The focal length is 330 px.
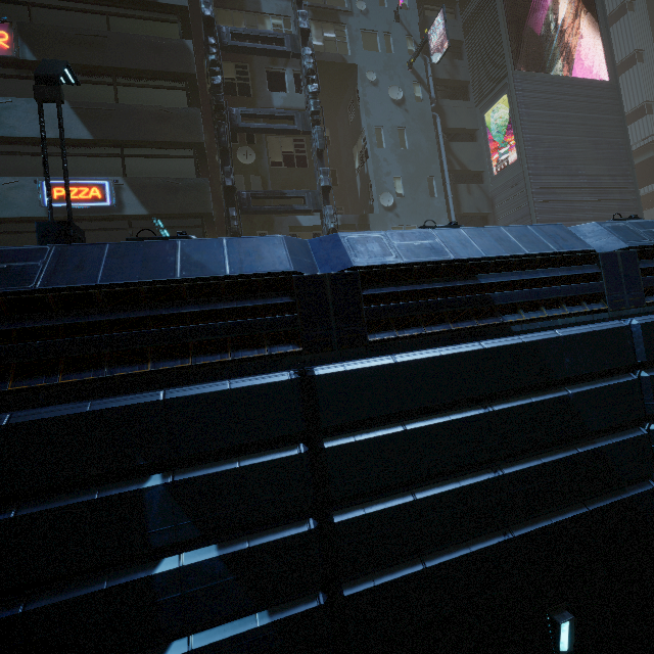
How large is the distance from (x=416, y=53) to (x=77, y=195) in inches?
771

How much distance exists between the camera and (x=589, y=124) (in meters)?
21.6

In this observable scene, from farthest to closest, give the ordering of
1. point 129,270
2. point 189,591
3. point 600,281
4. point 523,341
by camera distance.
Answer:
point 600,281
point 523,341
point 129,270
point 189,591

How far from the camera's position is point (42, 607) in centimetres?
337

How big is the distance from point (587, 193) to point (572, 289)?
20778 mm

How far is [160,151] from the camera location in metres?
13.5

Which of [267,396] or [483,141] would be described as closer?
[267,396]

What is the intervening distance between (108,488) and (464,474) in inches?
183

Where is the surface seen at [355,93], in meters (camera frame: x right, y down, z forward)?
(1.73, -14.39, 20.16)

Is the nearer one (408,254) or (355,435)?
(355,435)

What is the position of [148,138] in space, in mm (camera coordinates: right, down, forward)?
(-7136, -7545, 13086)

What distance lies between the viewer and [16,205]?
38.6 ft

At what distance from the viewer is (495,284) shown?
5.96 meters

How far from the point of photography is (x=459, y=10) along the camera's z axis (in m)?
23.5

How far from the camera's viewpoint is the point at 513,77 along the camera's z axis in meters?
20.2

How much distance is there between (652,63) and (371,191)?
43613 mm

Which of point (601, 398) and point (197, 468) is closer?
point (197, 468)

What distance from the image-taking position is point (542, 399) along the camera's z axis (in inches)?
204

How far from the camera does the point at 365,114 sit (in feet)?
62.5

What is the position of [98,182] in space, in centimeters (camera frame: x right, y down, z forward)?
(-866, -548, 1240)

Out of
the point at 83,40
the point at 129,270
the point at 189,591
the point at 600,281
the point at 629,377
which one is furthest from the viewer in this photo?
the point at 83,40

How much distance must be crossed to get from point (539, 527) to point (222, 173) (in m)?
15.9

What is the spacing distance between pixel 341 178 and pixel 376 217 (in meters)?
6.50
